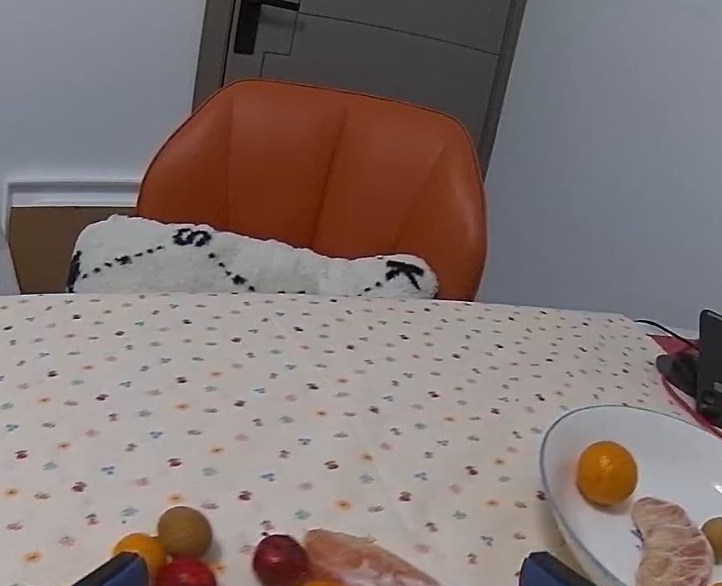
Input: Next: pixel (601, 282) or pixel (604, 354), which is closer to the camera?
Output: pixel (604, 354)
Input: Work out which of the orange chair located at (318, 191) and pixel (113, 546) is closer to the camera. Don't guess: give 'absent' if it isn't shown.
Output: pixel (113, 546)
